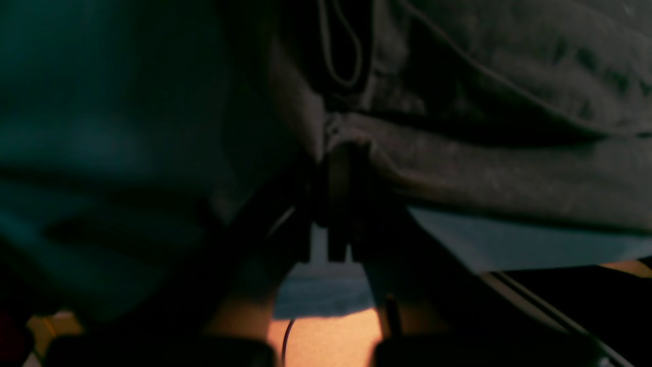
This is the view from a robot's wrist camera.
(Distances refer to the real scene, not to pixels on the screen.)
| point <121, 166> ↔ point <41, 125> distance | 2.9 centimeters |
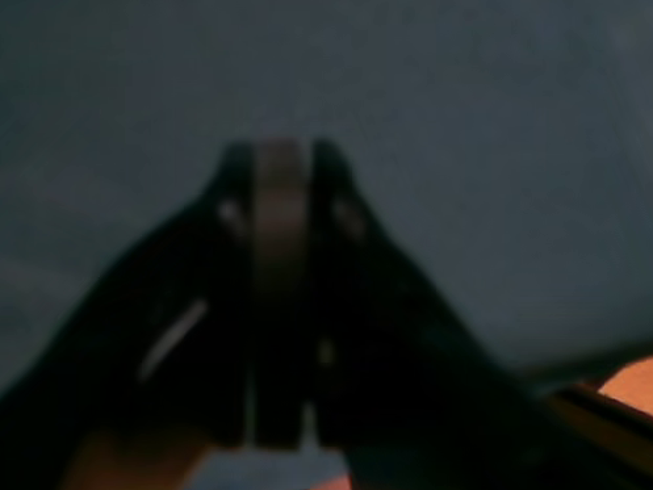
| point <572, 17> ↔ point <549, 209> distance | 5.4 centimeters |
